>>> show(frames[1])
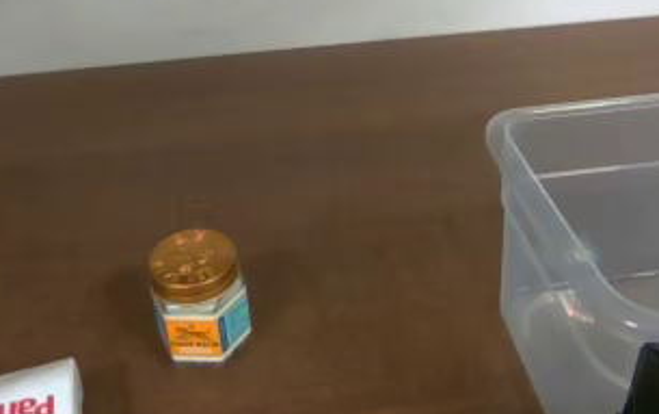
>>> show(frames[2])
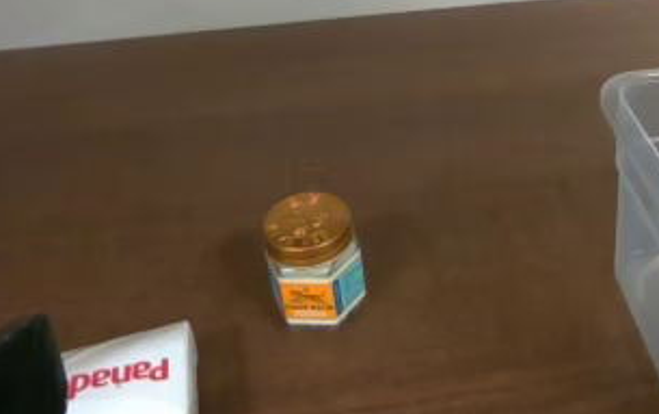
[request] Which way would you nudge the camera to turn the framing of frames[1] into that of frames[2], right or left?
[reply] left
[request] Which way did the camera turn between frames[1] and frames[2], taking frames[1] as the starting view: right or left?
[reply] left
